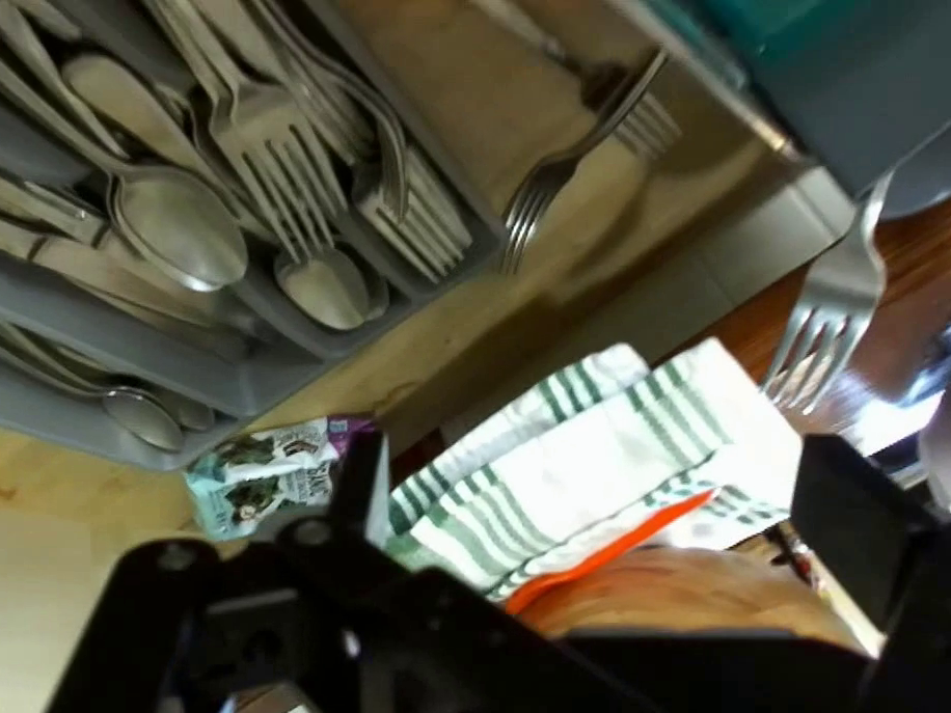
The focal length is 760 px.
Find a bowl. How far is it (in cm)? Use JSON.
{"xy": [699, 592], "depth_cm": 43.5}
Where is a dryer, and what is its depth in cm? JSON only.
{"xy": [865, 99], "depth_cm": 27.6}
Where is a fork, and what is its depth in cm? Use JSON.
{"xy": [847, 277], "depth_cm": 29.3}
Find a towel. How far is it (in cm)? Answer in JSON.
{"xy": [585, 458], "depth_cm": 40.7}
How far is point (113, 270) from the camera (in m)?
0.374
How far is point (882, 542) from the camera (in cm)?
12.8
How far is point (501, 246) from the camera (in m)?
0.409
